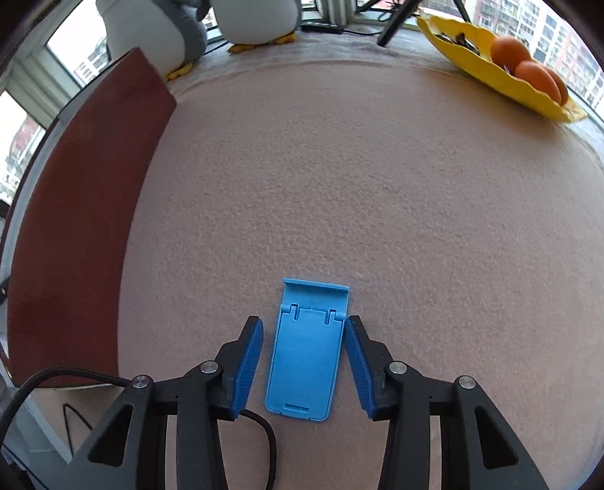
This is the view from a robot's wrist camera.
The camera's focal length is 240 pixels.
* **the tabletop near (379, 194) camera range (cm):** 14.4
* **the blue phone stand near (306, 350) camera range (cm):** 11.3
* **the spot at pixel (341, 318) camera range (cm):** 11.7
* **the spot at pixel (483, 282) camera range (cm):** 11.5
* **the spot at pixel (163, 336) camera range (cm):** 13.2
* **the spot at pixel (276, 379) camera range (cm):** 11.0
